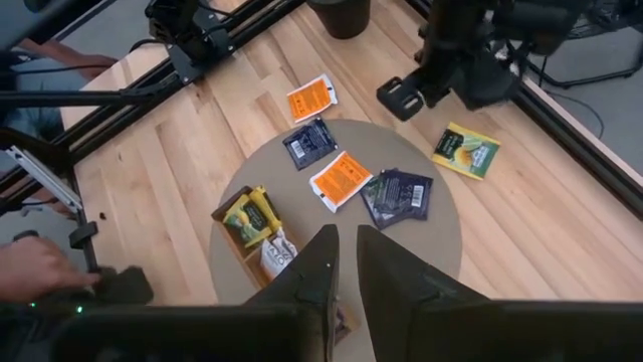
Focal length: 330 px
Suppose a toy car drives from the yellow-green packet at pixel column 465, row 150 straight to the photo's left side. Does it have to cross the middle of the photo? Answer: yes
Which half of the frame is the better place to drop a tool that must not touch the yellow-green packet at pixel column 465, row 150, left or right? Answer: left
